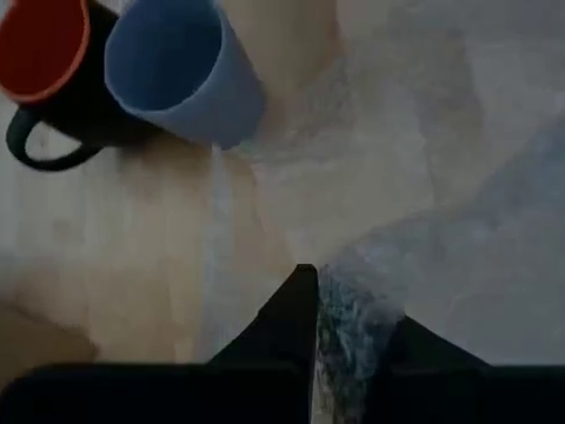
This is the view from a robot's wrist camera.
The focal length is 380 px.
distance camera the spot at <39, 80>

0.279 m.

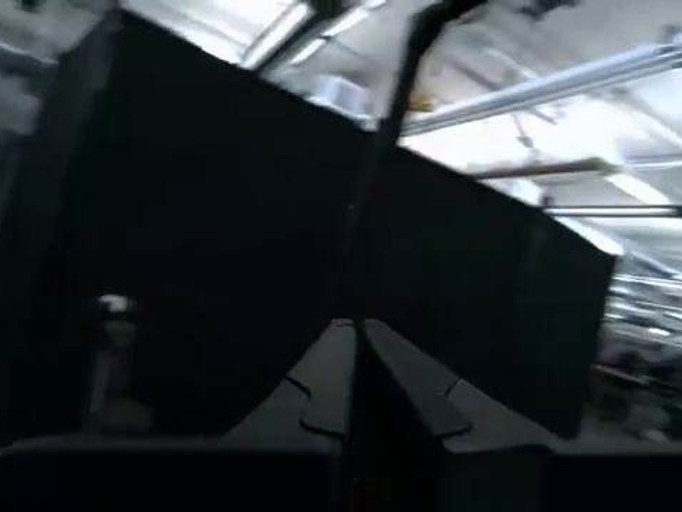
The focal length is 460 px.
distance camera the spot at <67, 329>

1.005 m.

